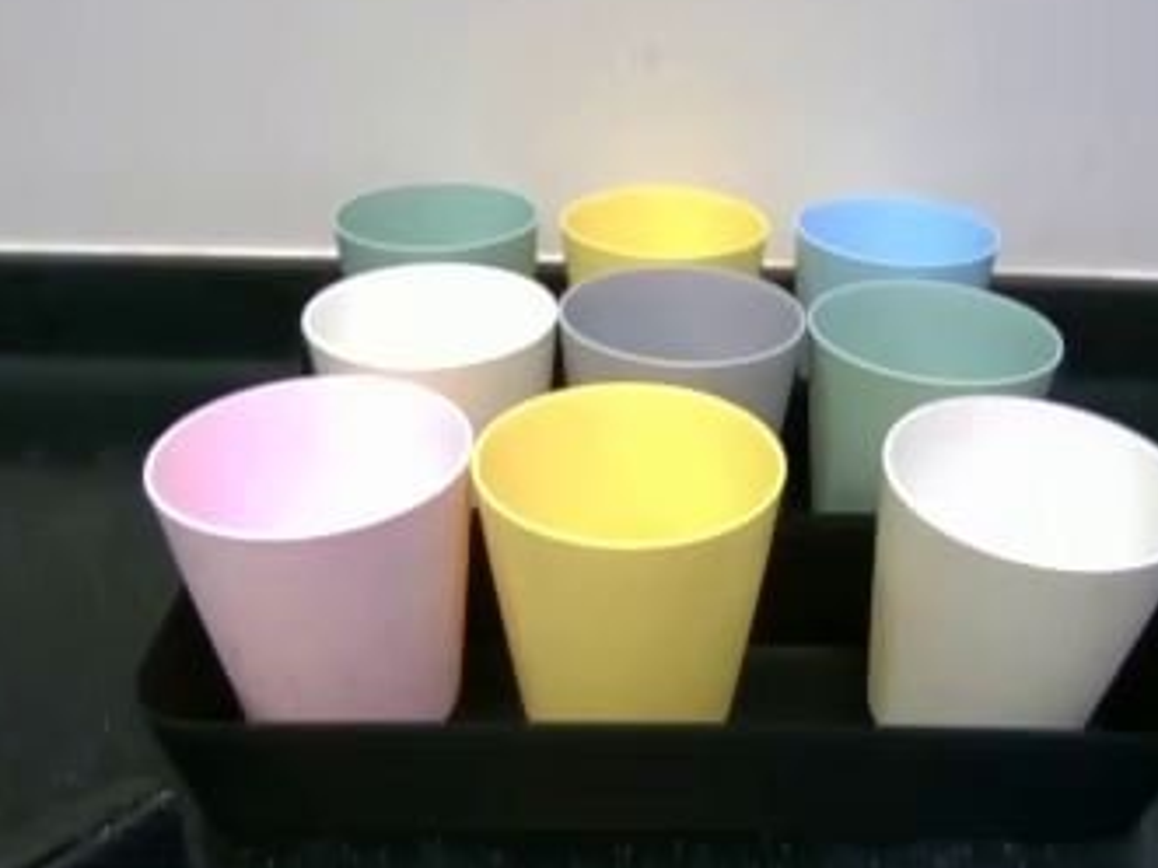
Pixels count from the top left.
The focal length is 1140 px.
If the yellow cup at (627, 470) were moved halfway toward the pink cup at (309, 470), would it then be right of the pink cup at (309, 470) in the camera's view? Yes.
An arrow drawn on the photo from the yellow cup at (627, 470) to the pink cup at (309, 470) points which way horizontally, left or right? Left.
